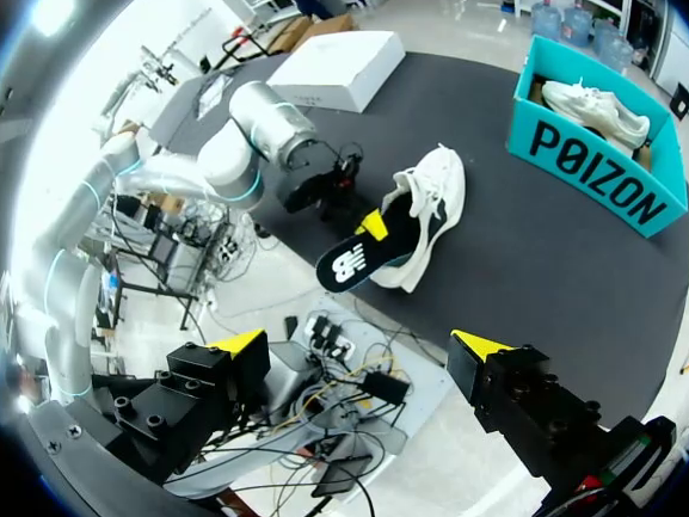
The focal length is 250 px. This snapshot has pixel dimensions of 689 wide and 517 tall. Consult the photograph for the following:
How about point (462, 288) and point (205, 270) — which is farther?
point (205, 270)

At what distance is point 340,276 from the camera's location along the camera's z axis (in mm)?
327

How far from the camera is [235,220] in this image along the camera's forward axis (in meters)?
1.860

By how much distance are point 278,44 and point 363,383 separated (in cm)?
293.2

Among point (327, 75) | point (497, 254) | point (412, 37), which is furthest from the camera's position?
point (412, 37)

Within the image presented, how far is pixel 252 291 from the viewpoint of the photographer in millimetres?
1630

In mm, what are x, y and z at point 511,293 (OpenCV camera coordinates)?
(289, 64, 368)

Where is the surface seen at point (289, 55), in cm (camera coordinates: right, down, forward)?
(-27.6, -93.8, 88.0)

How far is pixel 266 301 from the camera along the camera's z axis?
1.560 metres

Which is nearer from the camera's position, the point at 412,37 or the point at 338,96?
the point at 338,96

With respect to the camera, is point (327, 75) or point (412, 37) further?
point (412, 37)

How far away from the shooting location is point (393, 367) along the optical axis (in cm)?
104.5

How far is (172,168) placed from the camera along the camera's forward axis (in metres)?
0.383

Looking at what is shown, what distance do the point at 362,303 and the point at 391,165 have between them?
2.625 feet

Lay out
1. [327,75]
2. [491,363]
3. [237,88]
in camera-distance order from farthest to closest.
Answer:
[237,88], [327,75], [491,363]

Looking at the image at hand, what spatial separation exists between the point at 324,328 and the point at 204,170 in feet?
3.189

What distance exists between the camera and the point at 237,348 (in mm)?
92

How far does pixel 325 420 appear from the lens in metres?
1.001

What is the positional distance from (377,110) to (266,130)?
0.354m

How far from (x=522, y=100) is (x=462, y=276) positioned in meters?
0.326

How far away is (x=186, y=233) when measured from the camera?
195.7cm

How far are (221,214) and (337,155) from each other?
1.775 m

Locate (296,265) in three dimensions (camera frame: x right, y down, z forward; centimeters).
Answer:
(-28.9, 4.4, 151.2)
